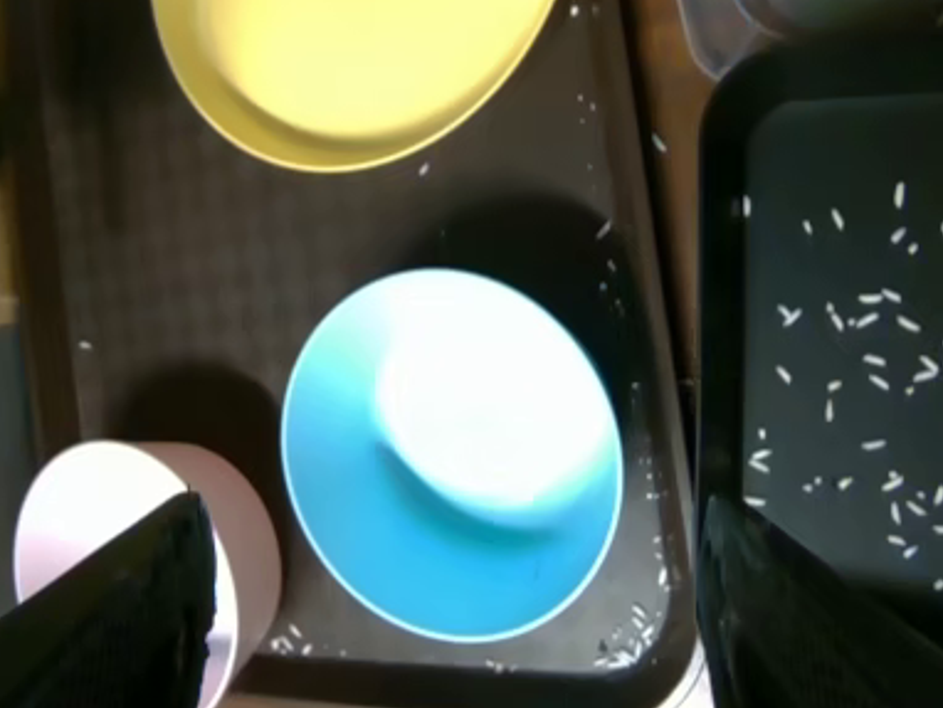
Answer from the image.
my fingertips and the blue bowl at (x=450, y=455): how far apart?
About 0.209 metres.
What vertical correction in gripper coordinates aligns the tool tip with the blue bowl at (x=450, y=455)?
0.117 metres down.
